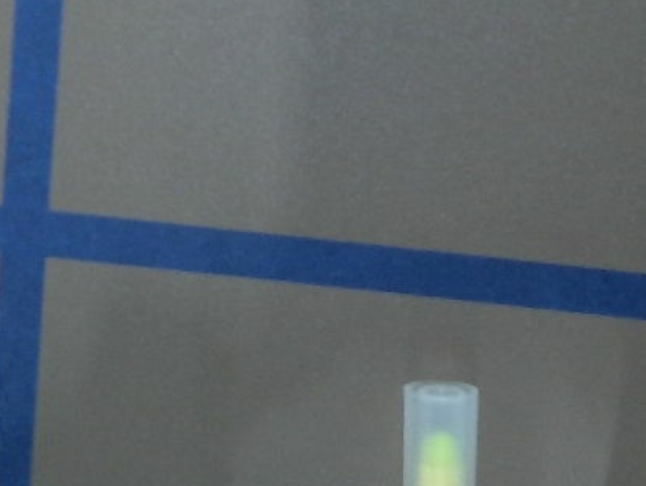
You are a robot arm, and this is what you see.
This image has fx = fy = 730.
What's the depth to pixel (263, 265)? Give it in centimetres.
15.9
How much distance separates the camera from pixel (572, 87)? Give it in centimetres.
15.6
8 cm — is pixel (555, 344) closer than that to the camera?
no
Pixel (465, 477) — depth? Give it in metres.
0.152
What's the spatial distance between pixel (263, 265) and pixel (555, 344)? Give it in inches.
2.6
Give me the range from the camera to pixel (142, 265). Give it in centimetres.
16.0
